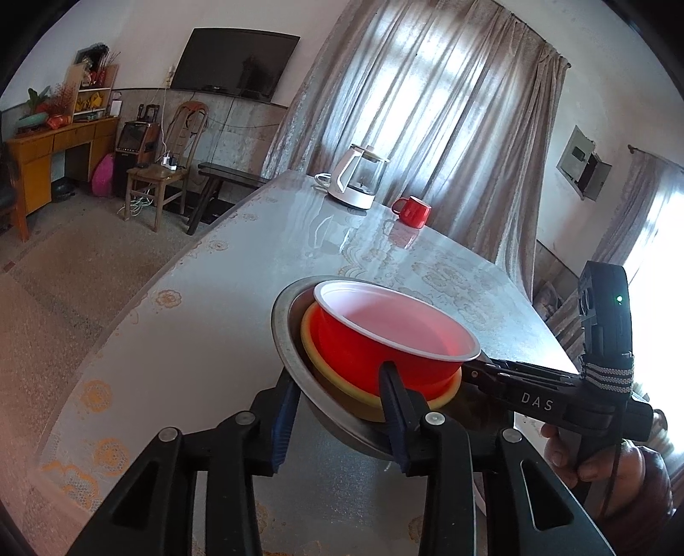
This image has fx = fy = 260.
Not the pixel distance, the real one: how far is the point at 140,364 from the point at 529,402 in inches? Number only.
10
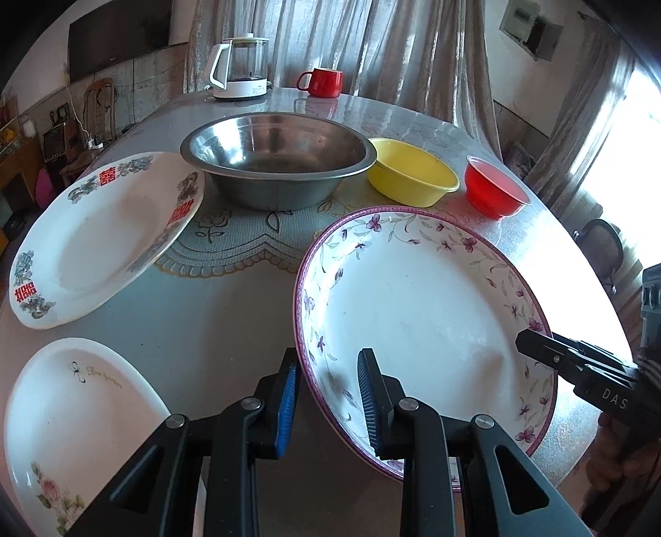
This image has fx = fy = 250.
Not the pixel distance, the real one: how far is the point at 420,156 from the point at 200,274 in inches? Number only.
11
